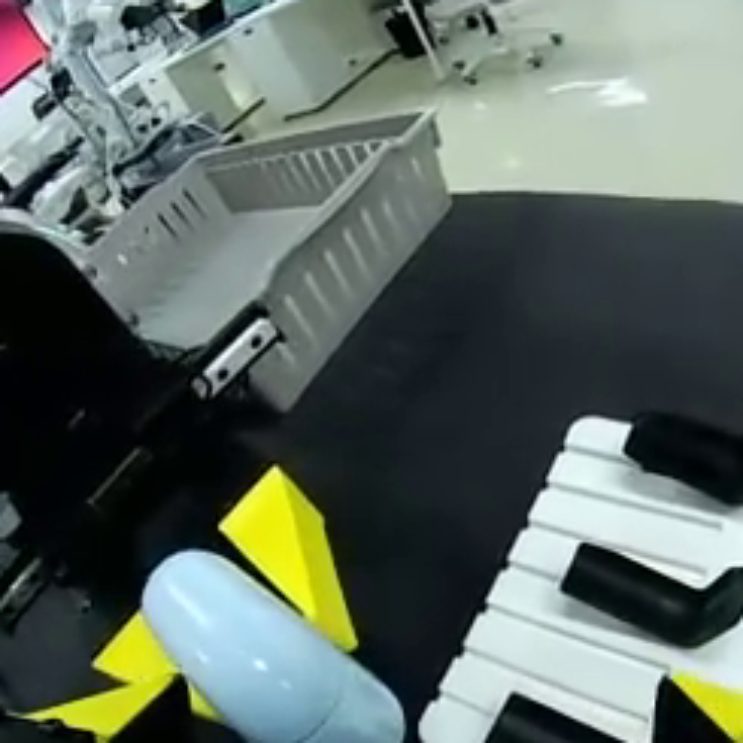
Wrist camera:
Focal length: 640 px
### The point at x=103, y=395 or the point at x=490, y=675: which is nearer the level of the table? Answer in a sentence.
Of the point at x=103, y=395 and the point at x=490, y=675, the point at x=490, y=675 is lower.

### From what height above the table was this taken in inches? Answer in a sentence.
The camera is 9 inches above the table.

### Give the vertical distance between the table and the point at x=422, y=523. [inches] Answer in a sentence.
Measured up from the table, the point at x=422, y=523 is at 0 inches.

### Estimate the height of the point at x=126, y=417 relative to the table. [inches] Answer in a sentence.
Relative to the table, the height of the point at x=126, y=417 is 5 inches.

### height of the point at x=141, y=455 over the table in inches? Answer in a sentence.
Measured up from the table, the point at x=141, y=455 is at 5 inches.

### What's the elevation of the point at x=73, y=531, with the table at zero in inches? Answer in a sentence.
Measured up from the table, the point at x=73, y=531 is at 5 inches.

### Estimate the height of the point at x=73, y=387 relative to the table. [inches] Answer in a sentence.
The point at x=73, y=387 is 6 inches above the table.

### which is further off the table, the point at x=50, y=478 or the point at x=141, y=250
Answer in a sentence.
The one that's higher is the point at x=50, y=478.

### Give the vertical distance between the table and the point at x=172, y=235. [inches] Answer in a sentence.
The point at x=172, y=235 is 1 inch above the table.

